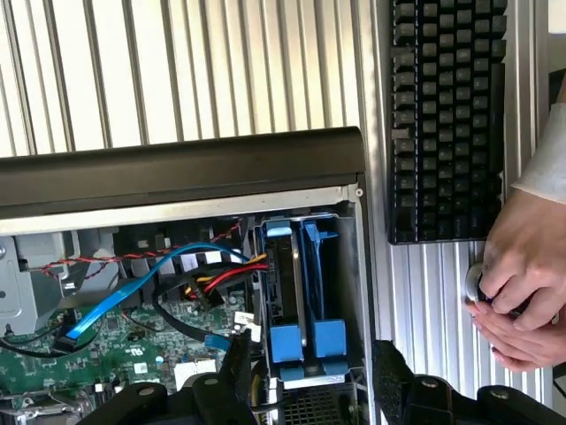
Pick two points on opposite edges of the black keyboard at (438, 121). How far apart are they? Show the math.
Actual size: about 11.7 cm
Opposite edges: (391, 121), (503, 123)
Apparent size = sqrt((503 - 391)^2 + (123 - 121)^2) = 112 px
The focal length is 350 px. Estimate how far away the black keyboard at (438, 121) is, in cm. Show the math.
Depth = focal length * actual size / apparent size = 350 * 11.7 / 112 = 36.6 cm
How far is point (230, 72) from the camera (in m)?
0.38
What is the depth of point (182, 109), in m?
0.38
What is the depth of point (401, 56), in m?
0.35
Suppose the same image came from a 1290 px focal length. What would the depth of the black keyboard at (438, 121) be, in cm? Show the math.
Depth = focal length * actual size / apparent size = 1290 * 11.7 / 112 = 134.8 cm
